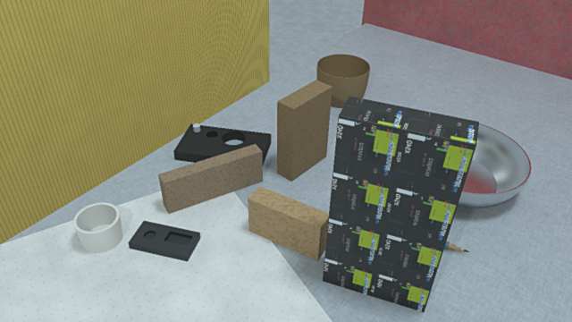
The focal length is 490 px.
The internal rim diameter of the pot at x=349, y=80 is 10 centimeters.
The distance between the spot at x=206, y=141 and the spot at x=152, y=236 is 21 centimeters.
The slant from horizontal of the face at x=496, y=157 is 46 deg.
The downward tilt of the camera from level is 38 deg.
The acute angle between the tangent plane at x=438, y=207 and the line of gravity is 0 deg.
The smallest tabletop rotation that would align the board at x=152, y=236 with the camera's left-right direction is 15 deg.
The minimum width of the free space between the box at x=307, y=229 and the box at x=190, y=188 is 7 centimeters.
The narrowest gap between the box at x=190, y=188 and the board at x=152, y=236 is 3 centimeters.
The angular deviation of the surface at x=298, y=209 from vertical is 90 deg.
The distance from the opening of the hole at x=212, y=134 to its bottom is 1 centimeter.
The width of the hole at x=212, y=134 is 2 centimeters.
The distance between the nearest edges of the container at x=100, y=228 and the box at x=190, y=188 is 6 centimeters.
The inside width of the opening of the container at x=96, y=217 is 5 centimeters.
